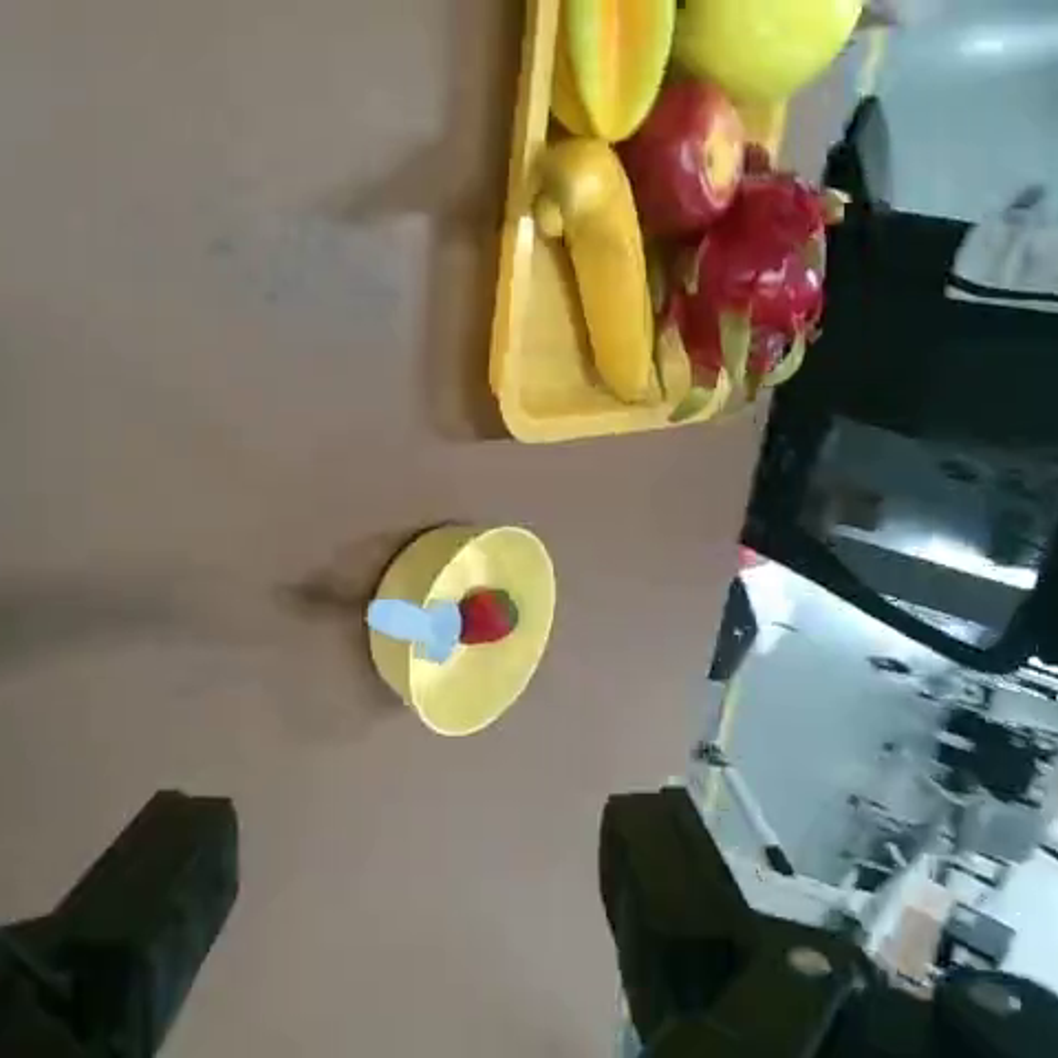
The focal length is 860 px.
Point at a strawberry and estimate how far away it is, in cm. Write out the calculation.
Location: (486, 616)
Endpoints: (461, 617), (516, 617)
Span in the image = 516 - 461 = 55 px
Actual span ≈ 3.2 cm
Distance from the camera = focal length * actual span / span in the image = 860 * 3.2 / 55 = 50.0 cm
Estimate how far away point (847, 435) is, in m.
1.239
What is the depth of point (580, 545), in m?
0.596
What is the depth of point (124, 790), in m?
0.377
